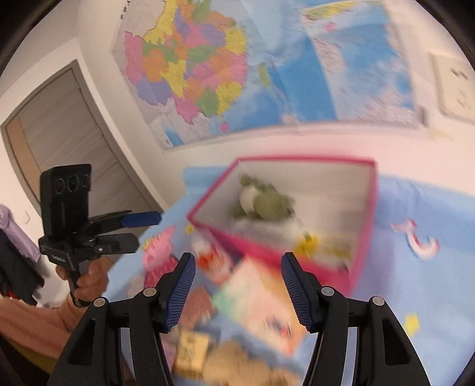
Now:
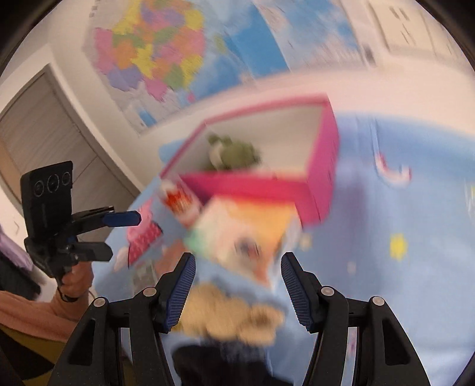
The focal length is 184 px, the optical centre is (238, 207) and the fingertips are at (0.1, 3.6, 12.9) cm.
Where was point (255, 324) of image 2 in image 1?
out of view
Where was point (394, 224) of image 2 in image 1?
[413, 297]
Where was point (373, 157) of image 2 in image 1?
[406, 223]
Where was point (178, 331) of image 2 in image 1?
[198, 380]
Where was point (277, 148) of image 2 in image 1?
[312, 201]
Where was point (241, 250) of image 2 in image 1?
[273, 327]
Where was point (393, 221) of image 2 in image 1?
[412, 295]
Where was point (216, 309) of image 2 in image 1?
[240, 370]
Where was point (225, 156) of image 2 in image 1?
[258, 204]
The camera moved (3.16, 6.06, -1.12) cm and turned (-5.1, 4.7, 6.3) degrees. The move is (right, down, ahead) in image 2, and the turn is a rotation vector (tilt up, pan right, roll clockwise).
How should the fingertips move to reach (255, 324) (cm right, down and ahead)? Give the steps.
In image 1: out of view, so can't triangulate
Depth by eye ~ 15.1 cm
Right of the camera ~ 1.7 cm
Down from the camera ~ 11.3 cm
Offset = (right, down, depth) - fingertips = (1.7, 11.3, 15.1) - (0.1, 3.6, 12.9) = (1.6, 7.7, 2.2) cm
Between the fingers? no
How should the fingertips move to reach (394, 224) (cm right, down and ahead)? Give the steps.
In image 1: (413, 297)
Lens distortion: too large to triangulate
Depth by eye ~ 15.9 cm
Right of the camera ~ 18.5 cm
Down from the camera ~ 2.0 cm
Offset = (right, down, depth) - fingertips = (18.5, 2.0, 15.9) - (0.1, 3.6, 12.9) = (18.4, -1.6, 3.0) cm
Between the fingers? no
